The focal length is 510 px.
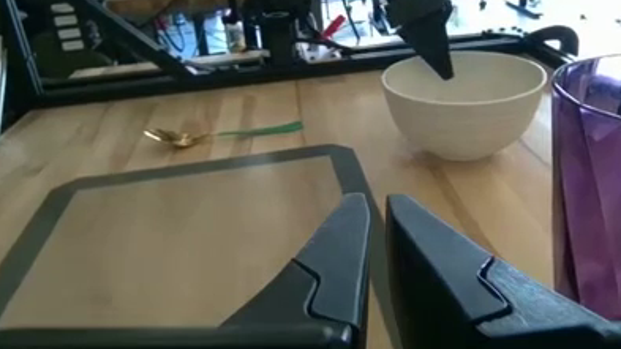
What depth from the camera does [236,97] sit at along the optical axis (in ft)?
2.272

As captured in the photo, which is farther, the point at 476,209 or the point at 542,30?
the point at 542,30

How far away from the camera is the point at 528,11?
397.3 centimetres

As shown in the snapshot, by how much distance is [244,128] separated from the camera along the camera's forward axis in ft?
1.951

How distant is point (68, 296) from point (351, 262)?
1.132ft

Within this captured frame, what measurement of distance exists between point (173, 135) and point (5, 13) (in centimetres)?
30.0

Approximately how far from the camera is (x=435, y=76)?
0.551 m

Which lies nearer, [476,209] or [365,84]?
[476,209]

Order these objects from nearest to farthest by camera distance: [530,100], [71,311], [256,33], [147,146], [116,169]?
[71,311] → [530,100] → [116,169] → [147,146] → [256,33]

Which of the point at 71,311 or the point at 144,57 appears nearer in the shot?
the point at 71,311

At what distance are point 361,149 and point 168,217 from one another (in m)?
0.196

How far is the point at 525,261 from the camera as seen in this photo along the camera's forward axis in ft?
1.126

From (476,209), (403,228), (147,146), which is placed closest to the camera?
(403,228)

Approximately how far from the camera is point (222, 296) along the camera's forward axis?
0.348 metres

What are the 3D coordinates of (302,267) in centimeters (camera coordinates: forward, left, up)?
(7.4, 0.1, -1.3)

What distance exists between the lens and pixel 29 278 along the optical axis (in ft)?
1.271

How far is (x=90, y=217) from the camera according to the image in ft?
1.493

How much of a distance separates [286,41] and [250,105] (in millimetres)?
125

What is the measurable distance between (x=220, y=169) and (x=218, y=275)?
0.160 m

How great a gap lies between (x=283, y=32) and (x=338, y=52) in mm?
92

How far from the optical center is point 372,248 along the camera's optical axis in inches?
14.66

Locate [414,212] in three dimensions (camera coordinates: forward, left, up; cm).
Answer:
(9.4, -1.9, -0.7)

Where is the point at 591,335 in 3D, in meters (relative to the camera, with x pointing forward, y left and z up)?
(0.038, -0.021, -0.012)
